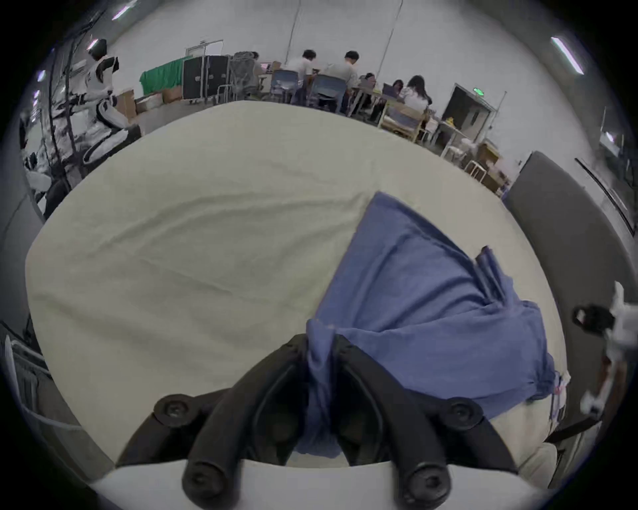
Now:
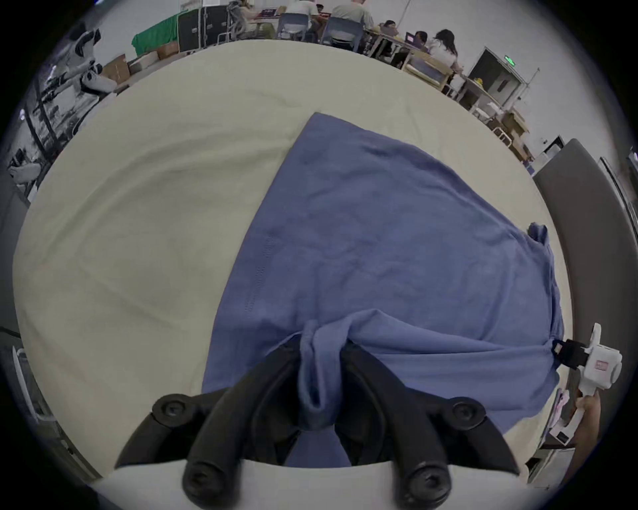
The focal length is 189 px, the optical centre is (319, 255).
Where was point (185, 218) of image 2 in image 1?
[230, 232]
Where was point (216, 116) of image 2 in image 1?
[239, 177]
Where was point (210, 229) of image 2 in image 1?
[245, 238]
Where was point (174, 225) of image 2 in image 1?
[224, 235]
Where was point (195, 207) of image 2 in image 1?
[236, 227]
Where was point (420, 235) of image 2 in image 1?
[356, 241]
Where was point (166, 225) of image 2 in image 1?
[219, 234]
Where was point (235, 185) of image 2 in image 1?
[257, 218]
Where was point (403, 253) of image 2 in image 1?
[346, 250]
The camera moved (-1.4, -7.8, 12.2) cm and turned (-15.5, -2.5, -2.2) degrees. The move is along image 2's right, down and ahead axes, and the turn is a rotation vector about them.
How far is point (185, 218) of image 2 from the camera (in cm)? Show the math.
Same point in image 1: (230, 232)
Lens distortion: too large to triangulate
Estimated depth: about 11.8 cm
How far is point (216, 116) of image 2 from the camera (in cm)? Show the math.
Same point in image 1: (239, 177)
Lens distortion: too large to triangulate
Estimated depth: about 16.6 cm
